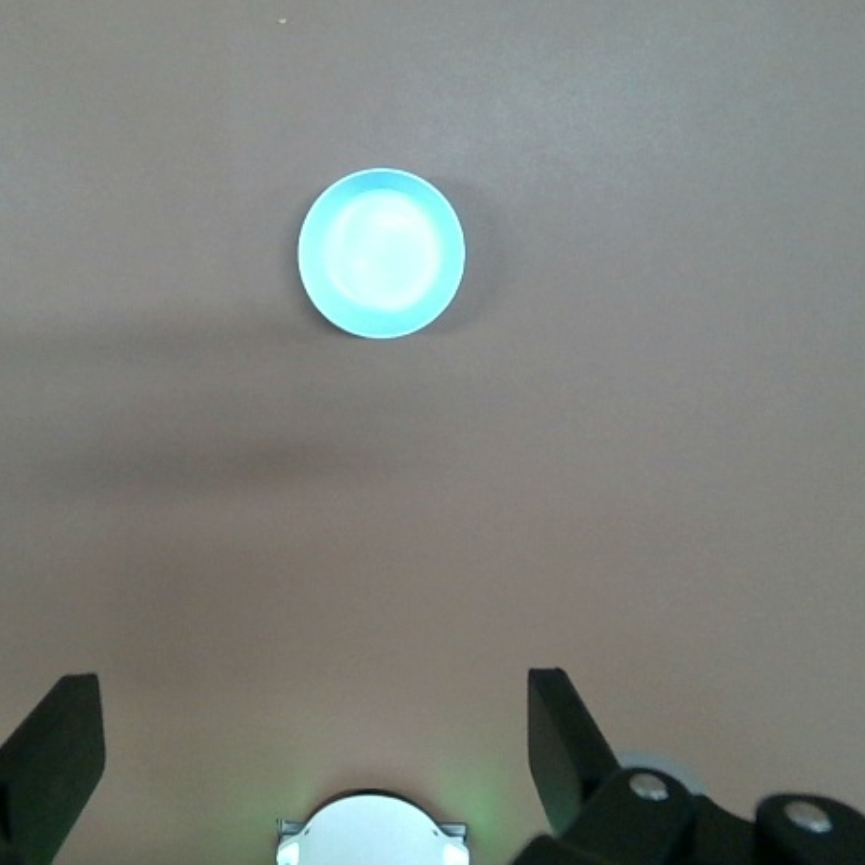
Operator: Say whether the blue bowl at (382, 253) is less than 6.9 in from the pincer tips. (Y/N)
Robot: N.
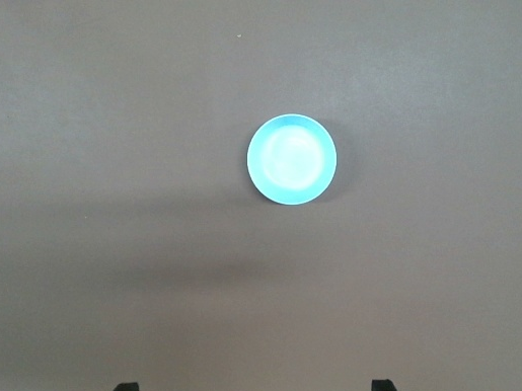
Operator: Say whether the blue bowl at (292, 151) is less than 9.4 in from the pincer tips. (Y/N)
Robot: N.
